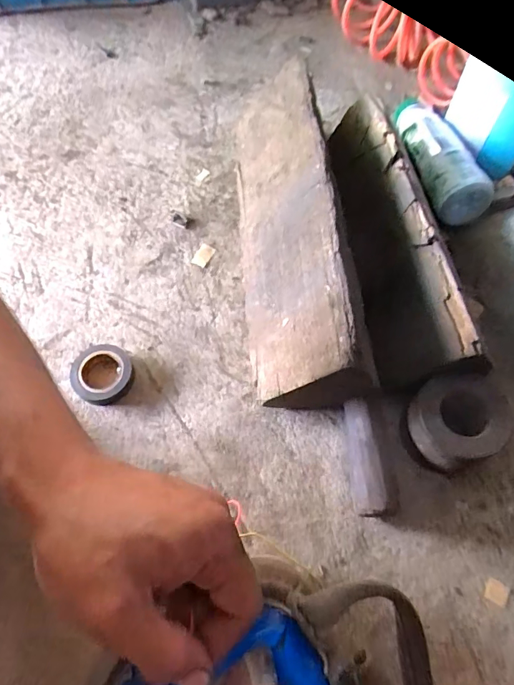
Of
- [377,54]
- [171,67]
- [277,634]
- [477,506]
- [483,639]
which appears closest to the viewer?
[277,634]

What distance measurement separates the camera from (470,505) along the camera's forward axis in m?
0.422

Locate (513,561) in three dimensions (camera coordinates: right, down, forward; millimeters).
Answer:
(229, 195, 404)

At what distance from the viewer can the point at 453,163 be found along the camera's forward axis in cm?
54.8

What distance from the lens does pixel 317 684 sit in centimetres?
23.0

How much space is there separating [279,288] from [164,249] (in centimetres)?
17.0

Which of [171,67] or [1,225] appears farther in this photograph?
[171,67]

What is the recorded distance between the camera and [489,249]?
0.522 metres

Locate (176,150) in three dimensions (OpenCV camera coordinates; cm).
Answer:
(-11.1, -26.5, 62.3)

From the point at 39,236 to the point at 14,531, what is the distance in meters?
0.331

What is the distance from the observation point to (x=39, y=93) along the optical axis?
0.656 meters

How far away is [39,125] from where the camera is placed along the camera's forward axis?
631 millimetres

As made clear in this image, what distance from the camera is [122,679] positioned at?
22.6 cm

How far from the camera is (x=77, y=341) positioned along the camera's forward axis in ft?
1.576

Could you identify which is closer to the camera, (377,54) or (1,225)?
(1,225)

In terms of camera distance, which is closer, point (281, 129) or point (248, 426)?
point (248, 426)

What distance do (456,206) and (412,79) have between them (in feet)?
1.174

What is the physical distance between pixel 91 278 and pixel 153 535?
0.391m

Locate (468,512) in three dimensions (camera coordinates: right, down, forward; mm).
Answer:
(197, 158, 419)

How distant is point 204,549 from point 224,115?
66.3cm

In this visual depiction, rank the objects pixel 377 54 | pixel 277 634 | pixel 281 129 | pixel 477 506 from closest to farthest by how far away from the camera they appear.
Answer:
pixel 277 634, pixel 477 506, pixel 281 129, pixel 377 54

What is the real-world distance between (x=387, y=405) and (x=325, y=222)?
0.185 metres

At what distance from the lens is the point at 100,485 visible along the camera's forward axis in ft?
0.672
